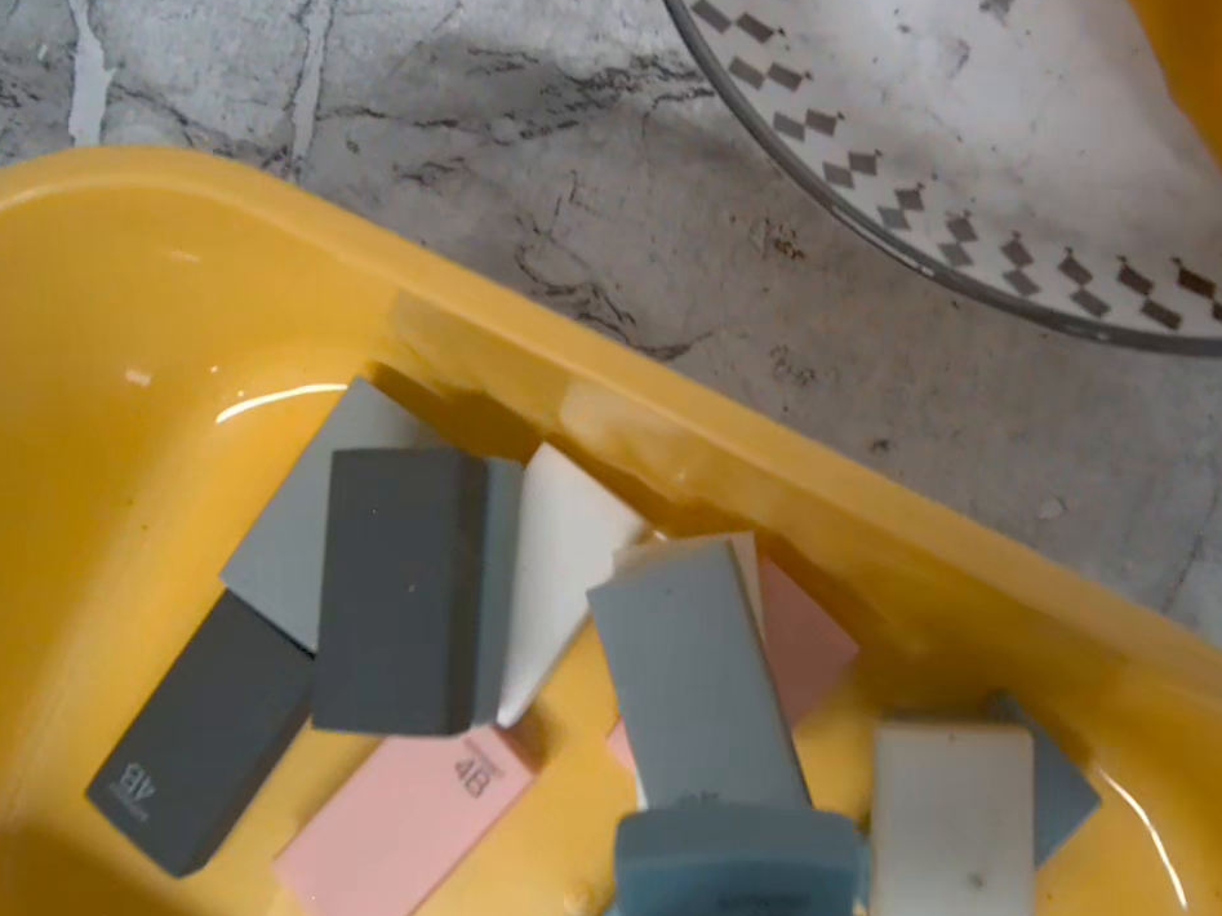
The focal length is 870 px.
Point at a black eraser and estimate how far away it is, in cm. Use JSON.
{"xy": [216, 726], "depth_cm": 16.3}
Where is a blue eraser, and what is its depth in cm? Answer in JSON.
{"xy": [732, 877], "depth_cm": 8.3}
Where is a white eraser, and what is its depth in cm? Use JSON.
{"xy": [955, 776], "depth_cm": 13.8}
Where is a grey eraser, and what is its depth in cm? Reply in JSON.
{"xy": [275, 565], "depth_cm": 16.5}
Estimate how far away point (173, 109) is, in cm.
19.2
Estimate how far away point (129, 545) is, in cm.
17.3
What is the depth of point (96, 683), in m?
0.173
